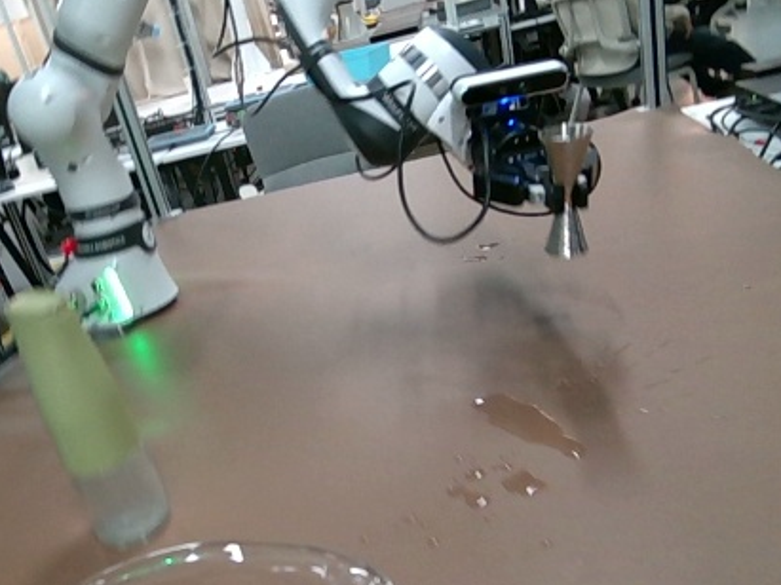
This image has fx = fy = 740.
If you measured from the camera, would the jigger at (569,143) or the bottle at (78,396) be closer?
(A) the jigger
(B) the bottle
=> (B)
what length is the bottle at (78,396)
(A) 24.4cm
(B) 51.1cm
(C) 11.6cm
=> (A)
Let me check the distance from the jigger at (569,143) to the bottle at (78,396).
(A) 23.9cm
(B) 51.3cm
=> (B)
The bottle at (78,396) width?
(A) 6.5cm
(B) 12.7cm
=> (A)
